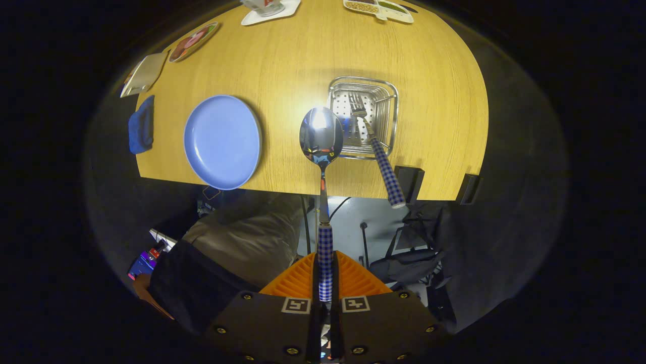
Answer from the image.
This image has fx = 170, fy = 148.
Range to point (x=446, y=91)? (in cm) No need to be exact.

~20 centimeters

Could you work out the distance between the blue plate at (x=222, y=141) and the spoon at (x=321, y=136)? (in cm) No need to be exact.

~26 centimeters

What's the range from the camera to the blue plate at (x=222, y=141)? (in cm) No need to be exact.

~28 centimeters

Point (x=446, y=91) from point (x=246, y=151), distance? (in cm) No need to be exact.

~42 centimeters

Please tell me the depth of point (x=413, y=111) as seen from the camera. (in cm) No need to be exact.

~23 centimeters

